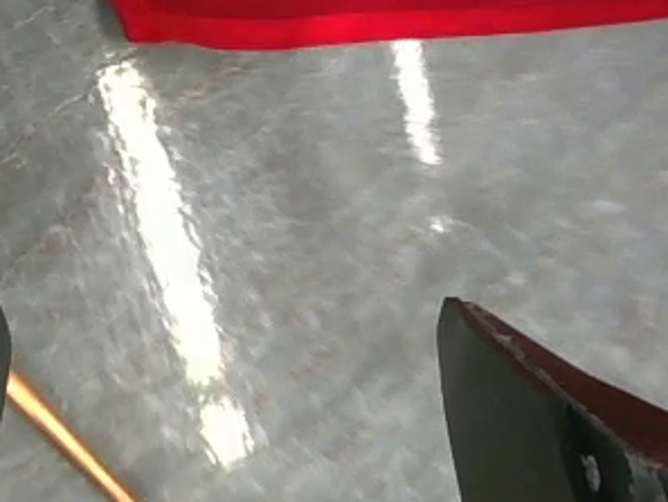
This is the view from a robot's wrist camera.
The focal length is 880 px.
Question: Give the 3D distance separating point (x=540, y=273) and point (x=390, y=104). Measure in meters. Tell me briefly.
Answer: The segment joining point (x=540, y=273) and point (x=390, y=104) has a length of 0.086 m.

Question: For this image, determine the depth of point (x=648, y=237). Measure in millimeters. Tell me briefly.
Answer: Relative to the camera, point (x=648, y=237) sits at a depth of 333 mm.

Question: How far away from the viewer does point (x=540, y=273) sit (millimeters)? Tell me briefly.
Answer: In this image, the depth of point (x=540, y=273) is roughly 311 mm.

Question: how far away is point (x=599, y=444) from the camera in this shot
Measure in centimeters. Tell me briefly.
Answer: The distance between the lens and point (x=599, y=444) is 9.2 cm.

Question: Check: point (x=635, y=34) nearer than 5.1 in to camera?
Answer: no

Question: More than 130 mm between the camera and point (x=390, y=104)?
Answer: yes

